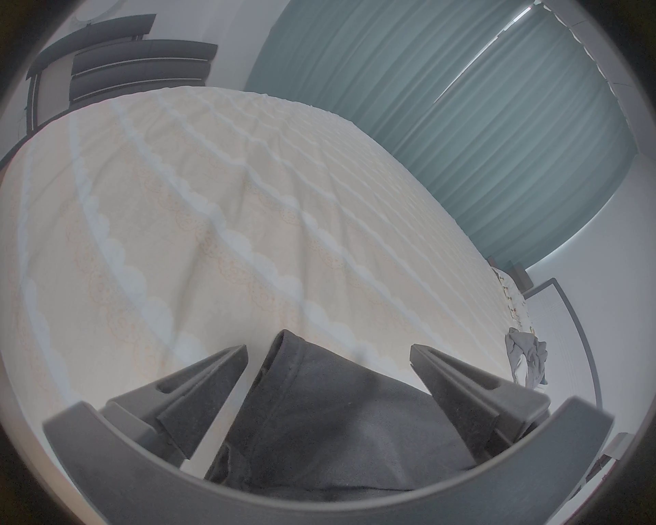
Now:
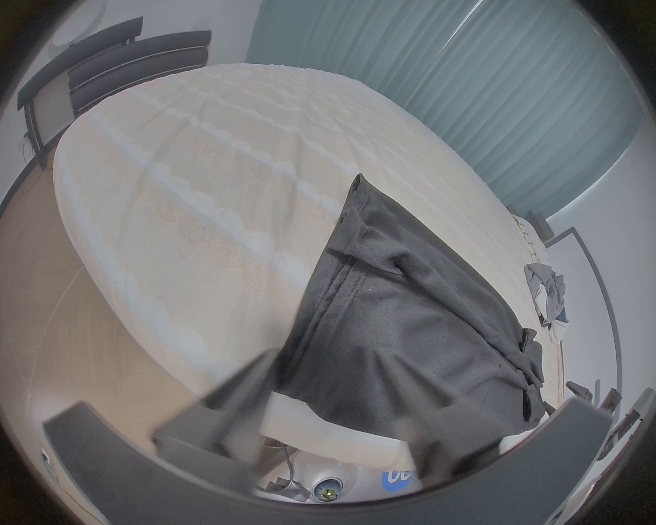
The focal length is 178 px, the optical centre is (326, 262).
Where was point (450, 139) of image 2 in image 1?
[435, 189]
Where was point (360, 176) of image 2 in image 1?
[283, 337]
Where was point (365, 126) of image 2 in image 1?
[339, 186]
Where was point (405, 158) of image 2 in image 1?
[385, 236]
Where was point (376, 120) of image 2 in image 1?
[356, 175]
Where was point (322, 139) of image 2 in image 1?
[255, 223]
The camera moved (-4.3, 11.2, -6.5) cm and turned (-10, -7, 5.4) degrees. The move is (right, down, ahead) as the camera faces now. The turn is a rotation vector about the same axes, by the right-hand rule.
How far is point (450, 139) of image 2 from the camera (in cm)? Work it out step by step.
Match in image 1: (435, 189)
Lens distortion: too large to triangulate
Estimated depth ≈ 105.5 cm
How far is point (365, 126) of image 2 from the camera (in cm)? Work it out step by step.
Match in image 1: (339, 186)
Lens distortion: too large to triangulate
Estimated depth ≈ 31.1 cm
